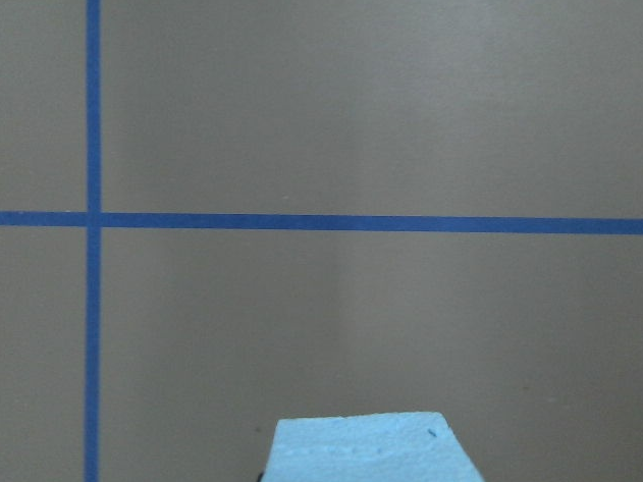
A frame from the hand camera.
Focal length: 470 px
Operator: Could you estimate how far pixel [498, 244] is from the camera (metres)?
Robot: 0.30 m
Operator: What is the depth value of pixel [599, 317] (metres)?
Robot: 0.29 m
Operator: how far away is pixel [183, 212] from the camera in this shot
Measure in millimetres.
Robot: 314 mm
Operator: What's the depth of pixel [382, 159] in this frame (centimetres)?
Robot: 31 cm
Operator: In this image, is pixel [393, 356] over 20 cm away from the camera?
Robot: Yep
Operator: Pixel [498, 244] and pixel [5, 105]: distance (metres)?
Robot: 0.35 m
